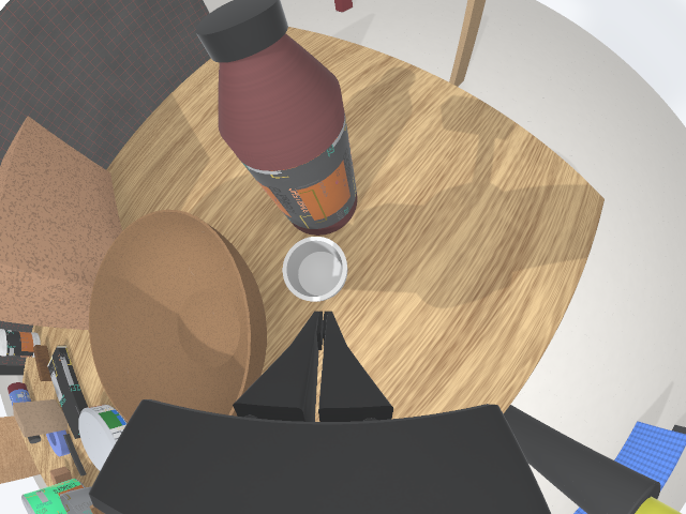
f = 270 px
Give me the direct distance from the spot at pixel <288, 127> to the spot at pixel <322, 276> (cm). 12
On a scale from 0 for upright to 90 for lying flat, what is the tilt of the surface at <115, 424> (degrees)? 0
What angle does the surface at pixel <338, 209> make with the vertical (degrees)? 0
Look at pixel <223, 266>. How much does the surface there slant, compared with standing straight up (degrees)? 47
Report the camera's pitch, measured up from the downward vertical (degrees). 15
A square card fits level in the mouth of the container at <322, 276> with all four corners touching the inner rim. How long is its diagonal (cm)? 4
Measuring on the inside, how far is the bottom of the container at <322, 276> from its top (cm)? 2
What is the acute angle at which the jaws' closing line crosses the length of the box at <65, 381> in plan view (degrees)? 52
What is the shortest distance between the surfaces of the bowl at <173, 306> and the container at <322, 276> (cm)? 2
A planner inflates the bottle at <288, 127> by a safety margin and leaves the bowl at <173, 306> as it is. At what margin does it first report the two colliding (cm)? 4
